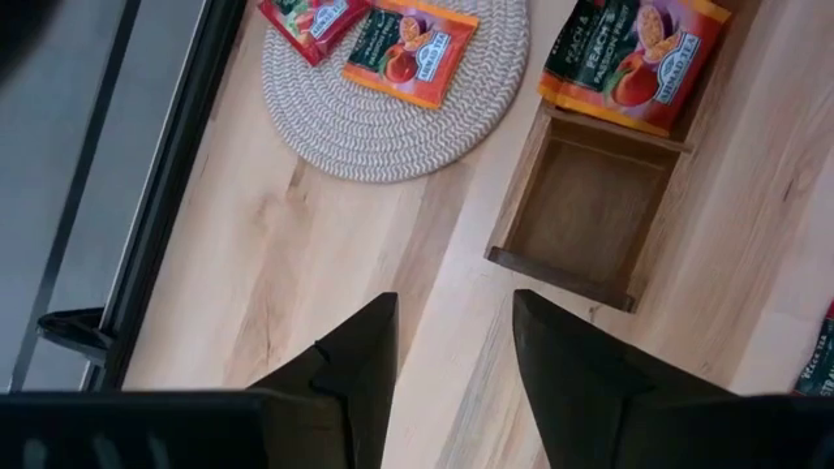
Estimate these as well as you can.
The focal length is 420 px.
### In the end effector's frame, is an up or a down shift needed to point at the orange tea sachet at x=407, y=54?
up

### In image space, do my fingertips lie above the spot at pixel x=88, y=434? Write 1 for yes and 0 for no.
1

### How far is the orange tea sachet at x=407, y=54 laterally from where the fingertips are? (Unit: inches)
left: 0.8 in

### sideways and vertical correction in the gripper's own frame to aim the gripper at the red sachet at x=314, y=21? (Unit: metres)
left: 0.086 m, then up: 0.099 m

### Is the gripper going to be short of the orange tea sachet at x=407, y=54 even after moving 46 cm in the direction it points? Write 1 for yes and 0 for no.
0

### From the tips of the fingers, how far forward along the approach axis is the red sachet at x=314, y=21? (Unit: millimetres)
about 238 mm

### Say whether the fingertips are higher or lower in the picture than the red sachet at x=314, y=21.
lower

